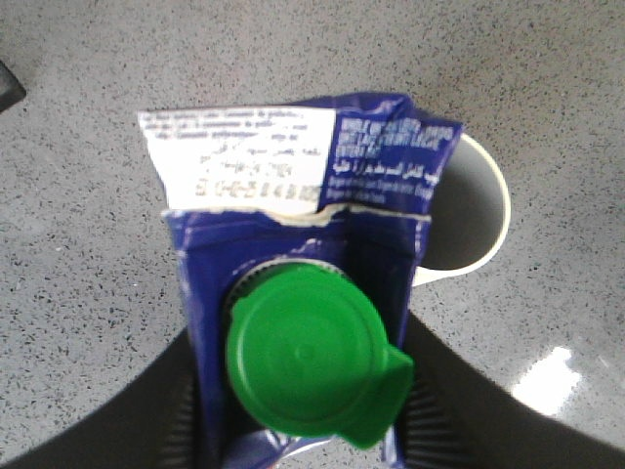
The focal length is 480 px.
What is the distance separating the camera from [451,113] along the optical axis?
37.0 cm

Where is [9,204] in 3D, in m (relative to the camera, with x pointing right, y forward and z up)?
(-0.197, 0.313, 0.005)

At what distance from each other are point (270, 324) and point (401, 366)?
0.081 feet

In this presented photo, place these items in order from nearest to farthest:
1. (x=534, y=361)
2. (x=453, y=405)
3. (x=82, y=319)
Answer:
(x=453, y=405), (x=82, y=319), (x=534, y=361)

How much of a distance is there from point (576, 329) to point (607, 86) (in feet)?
0.662

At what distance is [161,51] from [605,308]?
1.221 ft

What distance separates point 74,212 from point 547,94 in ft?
1.193

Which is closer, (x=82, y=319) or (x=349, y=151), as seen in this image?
(x=349, y=151)

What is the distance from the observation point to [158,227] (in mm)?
323

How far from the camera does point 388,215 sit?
0.090m

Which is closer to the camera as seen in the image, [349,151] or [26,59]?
[349,151]

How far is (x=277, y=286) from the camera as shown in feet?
0.267

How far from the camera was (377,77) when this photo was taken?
1.215ft

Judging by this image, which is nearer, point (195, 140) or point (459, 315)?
point (195, 140)

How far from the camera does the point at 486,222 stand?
0.262 metres

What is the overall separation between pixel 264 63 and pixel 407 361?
31.3cm

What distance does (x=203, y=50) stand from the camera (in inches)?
14.13

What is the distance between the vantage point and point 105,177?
0.327 meters

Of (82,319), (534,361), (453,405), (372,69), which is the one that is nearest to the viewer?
(453,405)

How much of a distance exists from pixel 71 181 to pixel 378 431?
0.300 m

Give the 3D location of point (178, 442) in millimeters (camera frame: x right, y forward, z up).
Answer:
(-20, 72, -34)

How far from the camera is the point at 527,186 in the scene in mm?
363

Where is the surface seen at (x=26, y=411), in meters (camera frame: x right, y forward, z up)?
(-0.167, 0.281, -0.116)
